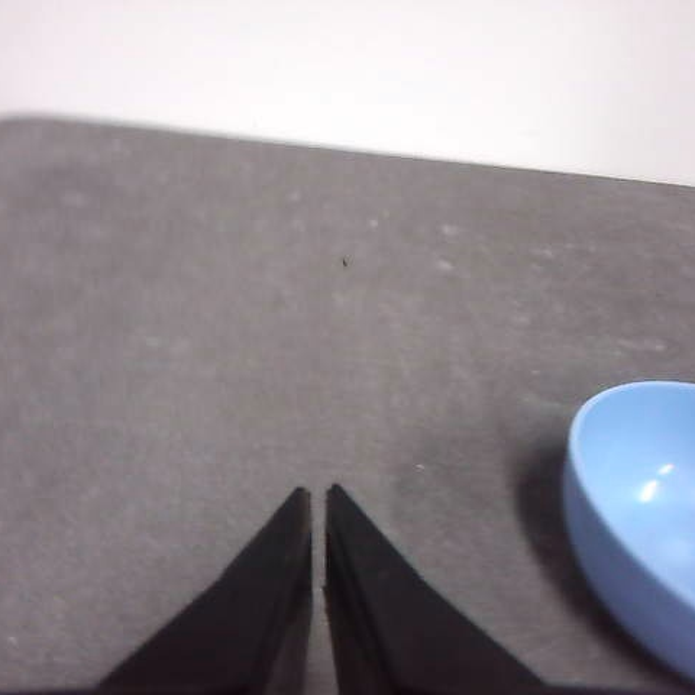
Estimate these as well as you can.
(1) Which way should the end effector shift to line up with the bowl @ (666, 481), left or right?
Solution: right
(2) Along the approach vector, what's the offset from the TCP to the bowl? Answer in cm. Just the number.
Solution: 15.0
